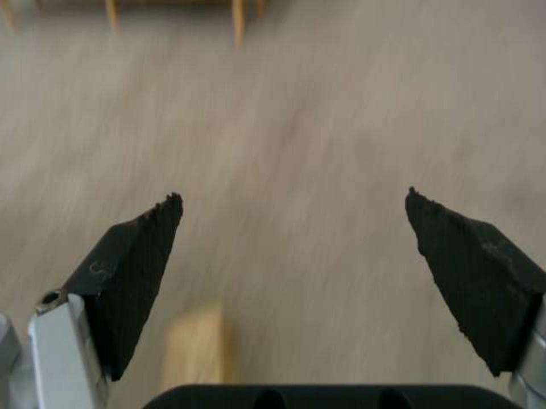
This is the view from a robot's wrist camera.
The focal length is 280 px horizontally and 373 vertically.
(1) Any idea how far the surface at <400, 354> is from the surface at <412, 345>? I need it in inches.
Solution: 0.9
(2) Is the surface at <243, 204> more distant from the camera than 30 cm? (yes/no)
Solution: yes
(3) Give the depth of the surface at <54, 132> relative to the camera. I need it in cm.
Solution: 83.2
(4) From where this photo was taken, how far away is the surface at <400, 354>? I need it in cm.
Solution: 41.8
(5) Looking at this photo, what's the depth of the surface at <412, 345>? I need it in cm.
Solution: 42.1
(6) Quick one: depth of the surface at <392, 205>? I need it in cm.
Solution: 53.9
